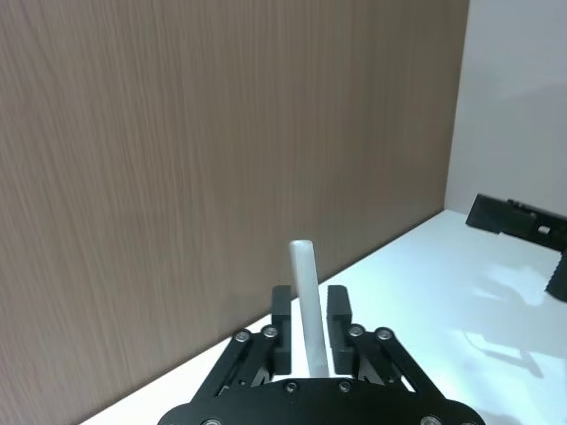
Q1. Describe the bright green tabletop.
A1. The tabletop is white, not green

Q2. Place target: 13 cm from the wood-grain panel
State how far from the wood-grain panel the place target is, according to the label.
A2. 13 cm

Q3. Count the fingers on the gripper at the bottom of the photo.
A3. Two

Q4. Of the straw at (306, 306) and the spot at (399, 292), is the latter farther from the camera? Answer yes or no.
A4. yes

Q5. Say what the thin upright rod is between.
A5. The two black gripper fingers

